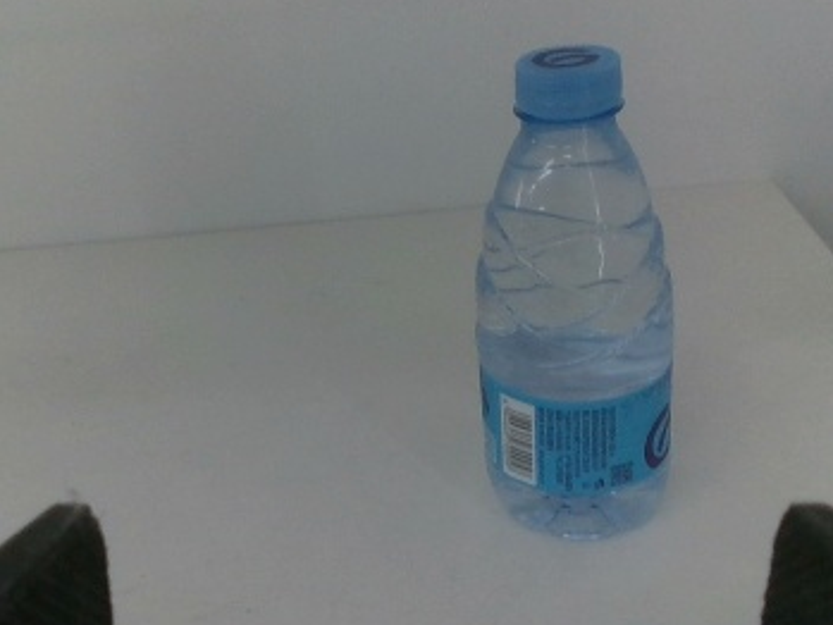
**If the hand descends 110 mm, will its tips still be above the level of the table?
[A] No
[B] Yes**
B

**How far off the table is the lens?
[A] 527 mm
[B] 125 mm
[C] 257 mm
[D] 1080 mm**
C

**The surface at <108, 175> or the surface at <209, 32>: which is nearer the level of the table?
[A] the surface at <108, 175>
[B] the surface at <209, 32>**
A

